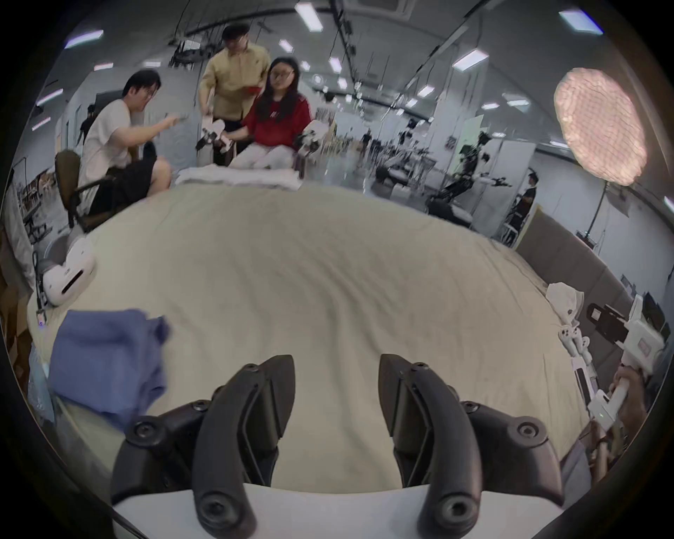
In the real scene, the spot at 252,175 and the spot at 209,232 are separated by 52.0 cm, point to point.
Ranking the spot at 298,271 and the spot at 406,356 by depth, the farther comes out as the spot at 298,271.
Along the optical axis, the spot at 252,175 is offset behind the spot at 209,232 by 38.3 cm.
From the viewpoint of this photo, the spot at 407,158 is 360.0 cm away.
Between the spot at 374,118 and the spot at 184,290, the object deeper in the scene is the spot at 374,118.
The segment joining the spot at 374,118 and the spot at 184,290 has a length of 706.6 cm.
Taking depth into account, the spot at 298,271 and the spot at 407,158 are 428.2 cm apart.
